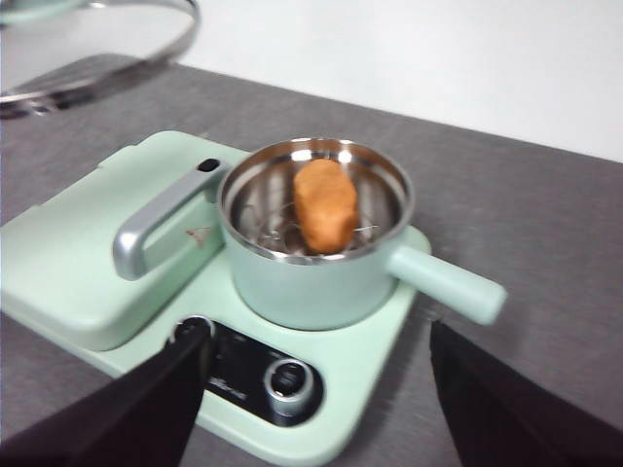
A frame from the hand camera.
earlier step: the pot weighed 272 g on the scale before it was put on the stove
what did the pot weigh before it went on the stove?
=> 272 g
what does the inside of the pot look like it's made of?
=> it looks like shiny metal, probably stainless steel.
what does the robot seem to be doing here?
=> putting a lid on the pot, or taking it off
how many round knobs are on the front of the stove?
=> two knobs
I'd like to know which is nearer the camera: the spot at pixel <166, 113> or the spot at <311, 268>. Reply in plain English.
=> The spot at <311, 268> is nearer.
